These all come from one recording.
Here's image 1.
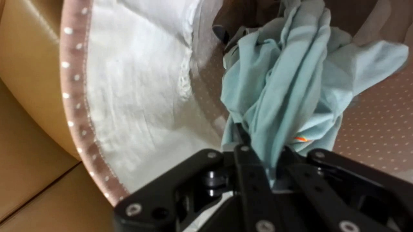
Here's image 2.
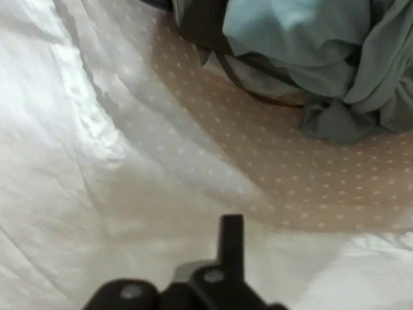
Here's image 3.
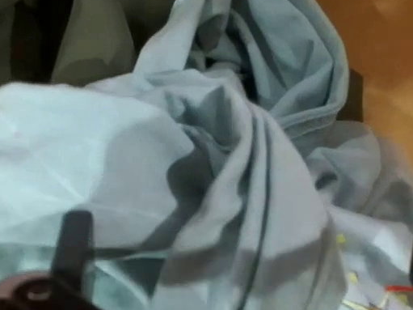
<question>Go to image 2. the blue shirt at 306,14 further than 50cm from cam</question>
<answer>No.</answer>
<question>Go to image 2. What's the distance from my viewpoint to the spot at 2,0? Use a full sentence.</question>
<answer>The camera sees the spot at 2,0 at a depth of 27.2cm.</answer>
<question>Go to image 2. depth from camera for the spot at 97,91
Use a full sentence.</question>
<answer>The camera sees the spot at 97,91 at a depth of 34.3cm.</answer>
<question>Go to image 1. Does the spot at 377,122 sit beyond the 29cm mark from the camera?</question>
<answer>Yes.</answer>
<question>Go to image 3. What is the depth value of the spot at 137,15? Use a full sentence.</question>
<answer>In camera coordinates, the spot at 137,15 has a depth of 28.9cm.</answer>
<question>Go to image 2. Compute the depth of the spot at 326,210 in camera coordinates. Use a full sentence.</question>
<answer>From the lens, the spot at 326,210 is about 38.4cm away.</answer>
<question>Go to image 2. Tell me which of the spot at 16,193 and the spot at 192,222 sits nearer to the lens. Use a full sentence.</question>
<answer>Between the spot at 192,222 and the spot at 16,193, the nearer to the camera turns out to be the spot at 16,193.</answer>
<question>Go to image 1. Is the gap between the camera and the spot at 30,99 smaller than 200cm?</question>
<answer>Yes.</answer>
